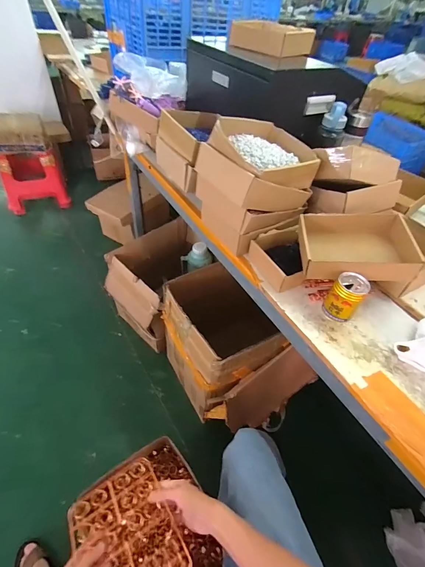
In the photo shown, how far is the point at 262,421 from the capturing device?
1.05 metres

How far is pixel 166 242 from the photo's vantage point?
1284 millimetres

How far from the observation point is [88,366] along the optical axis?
120.6cm

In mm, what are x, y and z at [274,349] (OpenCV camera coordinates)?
(186, 197, 859)

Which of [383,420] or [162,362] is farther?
[162,362]

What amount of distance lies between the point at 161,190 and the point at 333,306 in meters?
0.69

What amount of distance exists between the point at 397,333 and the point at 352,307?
120mm

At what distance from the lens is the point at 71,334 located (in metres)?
1.29

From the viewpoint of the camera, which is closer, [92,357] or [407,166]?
[92,357]

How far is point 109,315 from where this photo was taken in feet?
4.41

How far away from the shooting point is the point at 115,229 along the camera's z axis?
1606mm

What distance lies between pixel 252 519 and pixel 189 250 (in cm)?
100.1

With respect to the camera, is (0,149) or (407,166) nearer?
(0,149)

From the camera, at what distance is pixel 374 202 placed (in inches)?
29.03

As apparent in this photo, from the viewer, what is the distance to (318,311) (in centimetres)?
61.0

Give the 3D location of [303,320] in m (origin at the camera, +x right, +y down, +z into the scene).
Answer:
(0.187, 0.076, 0.591)

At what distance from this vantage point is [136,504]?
54.1 centimetres

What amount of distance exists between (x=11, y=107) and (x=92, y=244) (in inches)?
41.53

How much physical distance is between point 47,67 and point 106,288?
1.58m

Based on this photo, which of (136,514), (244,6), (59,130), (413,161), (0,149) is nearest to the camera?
(136,514)

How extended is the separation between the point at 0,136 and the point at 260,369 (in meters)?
1.80

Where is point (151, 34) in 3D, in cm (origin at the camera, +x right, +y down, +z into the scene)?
(-21.8, -88.8, 102.6)

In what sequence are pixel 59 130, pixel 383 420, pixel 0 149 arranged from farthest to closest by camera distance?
pixel 59 130 > pixel 0 149 > pixel 383 420
